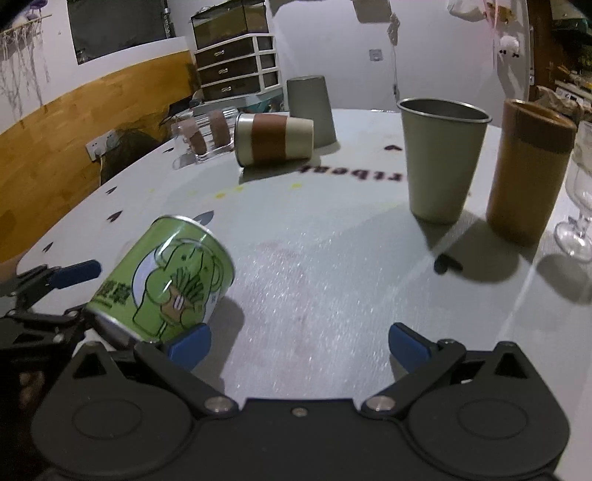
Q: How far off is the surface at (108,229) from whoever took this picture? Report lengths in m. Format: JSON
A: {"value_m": 0.333}
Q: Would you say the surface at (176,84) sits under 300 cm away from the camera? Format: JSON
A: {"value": true}
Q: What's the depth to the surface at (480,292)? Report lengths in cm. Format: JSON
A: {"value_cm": 17.1}
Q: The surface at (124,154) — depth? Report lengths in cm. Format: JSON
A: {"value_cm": 88.4}
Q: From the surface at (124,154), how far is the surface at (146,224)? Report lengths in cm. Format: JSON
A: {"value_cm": 84.9}
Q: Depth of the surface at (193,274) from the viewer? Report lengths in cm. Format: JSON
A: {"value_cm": 14.3}
